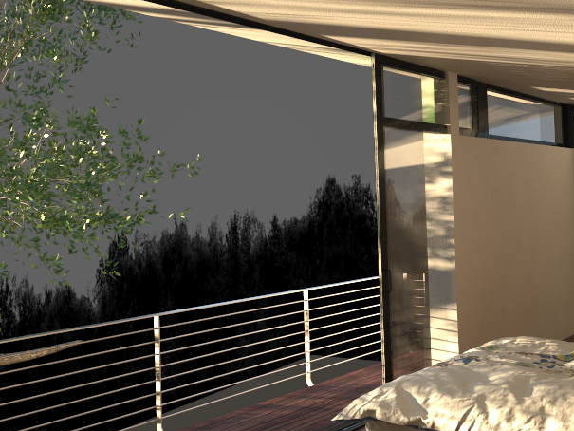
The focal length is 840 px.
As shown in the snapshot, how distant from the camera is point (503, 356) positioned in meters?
4.52

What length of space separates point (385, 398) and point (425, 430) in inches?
9.5

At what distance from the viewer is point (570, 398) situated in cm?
355

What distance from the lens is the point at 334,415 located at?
5786 mm

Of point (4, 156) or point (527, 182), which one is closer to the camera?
point (4, 156)

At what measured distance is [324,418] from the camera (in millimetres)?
5717

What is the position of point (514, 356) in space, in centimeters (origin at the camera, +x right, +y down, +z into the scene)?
(124, 77, 455)

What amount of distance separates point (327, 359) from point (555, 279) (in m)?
35.8

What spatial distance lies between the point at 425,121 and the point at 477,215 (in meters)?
1.09

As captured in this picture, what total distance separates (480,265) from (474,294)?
267 millimetres

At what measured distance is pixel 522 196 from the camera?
25.4ft

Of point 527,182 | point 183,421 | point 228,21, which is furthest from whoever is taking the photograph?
point 183,421

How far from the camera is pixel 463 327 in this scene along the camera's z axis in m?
6.66

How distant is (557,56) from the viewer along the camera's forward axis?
482 cm

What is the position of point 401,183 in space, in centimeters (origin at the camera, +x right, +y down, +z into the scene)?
(82, -23, 598)

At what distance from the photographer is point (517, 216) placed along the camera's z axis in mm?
7633

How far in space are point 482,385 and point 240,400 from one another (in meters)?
34.3

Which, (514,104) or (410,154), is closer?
(410,154)

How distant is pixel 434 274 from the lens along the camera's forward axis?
6348mm

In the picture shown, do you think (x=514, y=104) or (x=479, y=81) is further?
(x=514, y=104)

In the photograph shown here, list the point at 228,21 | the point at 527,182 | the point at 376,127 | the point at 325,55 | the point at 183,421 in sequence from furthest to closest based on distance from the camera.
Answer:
1. the point at 183,421
2. the point at 527,182
3. the point at 325,55
4. the point at 376,127
5. the point at 228,21

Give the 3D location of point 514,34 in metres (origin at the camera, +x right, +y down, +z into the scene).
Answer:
(1.14, -0.90, 4.11)

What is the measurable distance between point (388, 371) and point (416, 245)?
965mm
